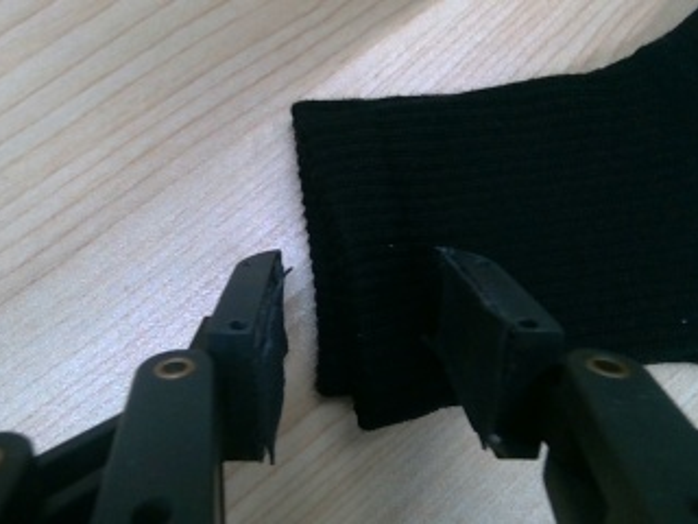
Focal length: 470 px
quick check: the surface at (382,433) or the surface at (587,363) closer to cam?
Answer: surface at (587,363)
which one is more distant the black sock seen at (550,206) or the surface at (417,367)
Answer: black sock seen at (550,206)
I'm trying to tell which is farther from the camera, the surface at (77,315) or the surface at (363,64).
Answer: surface at (363,64)
For this image, determine the depth of the surface at (79,282). Measure in inches. Number only.
Answer: 4.4
